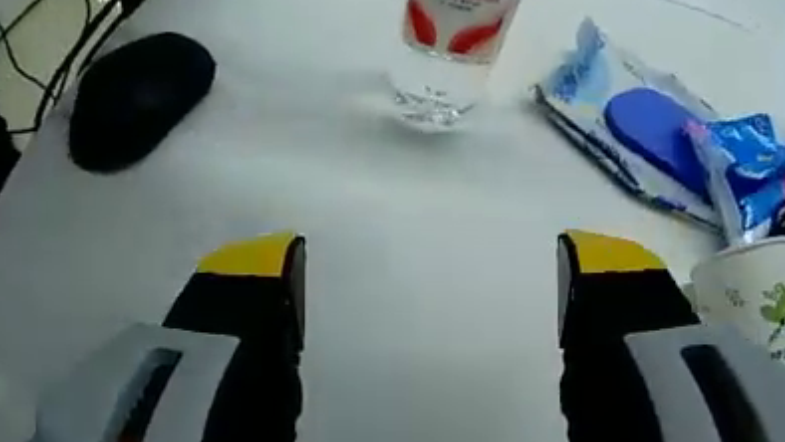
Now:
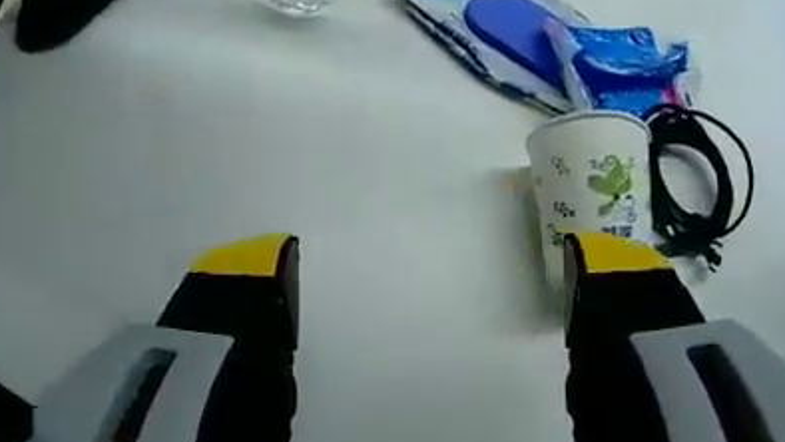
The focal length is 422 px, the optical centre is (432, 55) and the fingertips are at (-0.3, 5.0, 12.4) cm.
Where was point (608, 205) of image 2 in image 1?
[776, 332]
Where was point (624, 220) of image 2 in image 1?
out of view
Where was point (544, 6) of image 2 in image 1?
[675, 100]
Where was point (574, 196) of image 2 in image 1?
[749, 325]
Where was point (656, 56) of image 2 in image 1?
[781, 151]
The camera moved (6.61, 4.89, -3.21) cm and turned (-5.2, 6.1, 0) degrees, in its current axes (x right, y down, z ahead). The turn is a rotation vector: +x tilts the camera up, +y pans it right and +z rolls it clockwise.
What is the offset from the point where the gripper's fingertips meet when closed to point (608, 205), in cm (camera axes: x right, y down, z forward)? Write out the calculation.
In image 1: (776, 332)
Lens distortion: too large to triangulate
Depth ≈ 17.2 cm
Right of the camera ≈ 8.0 cm
Down from the camera ≈ 6.9 cm
Offset = (right, down, depth) - fingertips = (8.0, 6.9, 17.2) - (-0.3, 5.0, 12.4) = (8.3, 1.9, 4.8) cm
Between the fingers? no
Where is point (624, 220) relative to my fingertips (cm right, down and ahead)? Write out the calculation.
In image 1: out of view, so can't triangulate
Depth ≈ 16.7 cm
Right of the camera ≈ 8.7 cm
Down from the camera ≈ 7.5 cm
Offset = (right, down, depth) - fingertips = (8.7, 7.5, 16.7) - (-0.3, 5.0, 12.4) = (9.0, 2.5, 4.3) cm
Between the fingers? no
